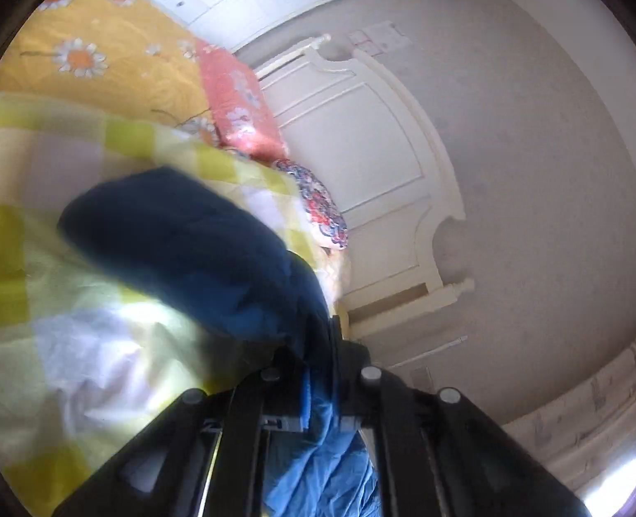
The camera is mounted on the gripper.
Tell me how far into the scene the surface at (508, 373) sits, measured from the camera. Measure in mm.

864

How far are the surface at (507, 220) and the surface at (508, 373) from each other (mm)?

708

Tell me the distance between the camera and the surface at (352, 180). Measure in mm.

1035

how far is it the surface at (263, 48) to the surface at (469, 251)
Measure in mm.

1585

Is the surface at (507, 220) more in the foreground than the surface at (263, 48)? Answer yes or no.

Yes.

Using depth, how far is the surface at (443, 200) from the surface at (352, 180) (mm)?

387

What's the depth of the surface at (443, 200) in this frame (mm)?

921

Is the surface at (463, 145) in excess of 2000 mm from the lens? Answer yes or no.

No.

